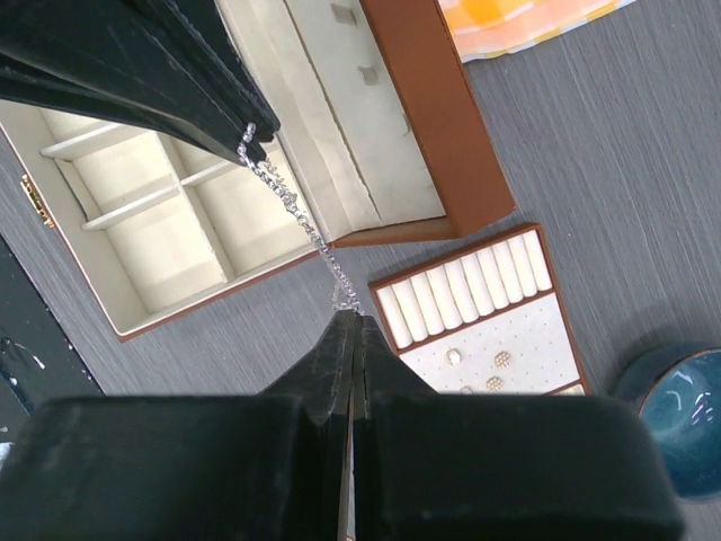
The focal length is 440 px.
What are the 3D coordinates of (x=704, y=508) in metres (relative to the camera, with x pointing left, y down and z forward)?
(-0.361, 0.252, 0.462)

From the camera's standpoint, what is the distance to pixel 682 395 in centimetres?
42.7

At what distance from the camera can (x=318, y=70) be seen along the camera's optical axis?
253 millimetres

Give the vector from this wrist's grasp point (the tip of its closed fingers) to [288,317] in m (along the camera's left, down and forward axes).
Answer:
(0.062, 0.024, 0.240)

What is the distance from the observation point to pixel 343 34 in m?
0.20

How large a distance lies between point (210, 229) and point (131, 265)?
0.246ft

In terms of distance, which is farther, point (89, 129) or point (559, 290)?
point (559, 290)

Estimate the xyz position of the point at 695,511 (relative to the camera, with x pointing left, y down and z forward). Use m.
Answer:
(-0.352, 0.254, 0.462)

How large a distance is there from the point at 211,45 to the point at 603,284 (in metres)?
0.41

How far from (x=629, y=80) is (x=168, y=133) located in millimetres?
408

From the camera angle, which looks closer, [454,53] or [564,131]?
[454,53]

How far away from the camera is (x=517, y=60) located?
1.224 feet

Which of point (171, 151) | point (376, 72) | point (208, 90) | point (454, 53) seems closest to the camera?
point (208, 90)

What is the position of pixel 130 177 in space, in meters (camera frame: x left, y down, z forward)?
(0.188, -0.075, 0.354)

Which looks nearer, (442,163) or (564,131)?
(442,163)

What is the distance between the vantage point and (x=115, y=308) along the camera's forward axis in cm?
32.4

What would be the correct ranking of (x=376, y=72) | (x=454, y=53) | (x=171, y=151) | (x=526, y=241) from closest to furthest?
1. (x=454, y=53)
2. (x=376, y=72)
3. (x=171, y=151)
4. (x=526, y=241)

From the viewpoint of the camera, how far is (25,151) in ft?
0.98

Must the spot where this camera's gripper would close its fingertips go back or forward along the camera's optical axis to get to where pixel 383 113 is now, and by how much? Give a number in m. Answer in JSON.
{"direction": "forward", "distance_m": 0.055}

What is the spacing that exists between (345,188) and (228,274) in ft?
0.41

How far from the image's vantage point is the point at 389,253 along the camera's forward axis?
38.8 cm

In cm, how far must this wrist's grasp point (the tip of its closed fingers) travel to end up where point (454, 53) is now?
10.3

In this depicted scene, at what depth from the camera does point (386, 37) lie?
0.15 m

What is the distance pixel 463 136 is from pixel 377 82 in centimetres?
5.6

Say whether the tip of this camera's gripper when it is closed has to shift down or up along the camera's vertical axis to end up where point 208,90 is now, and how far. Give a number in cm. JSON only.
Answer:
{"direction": "up", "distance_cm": 6.2}

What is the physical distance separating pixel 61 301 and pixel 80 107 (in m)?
0.32

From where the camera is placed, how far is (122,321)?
1.064 ft
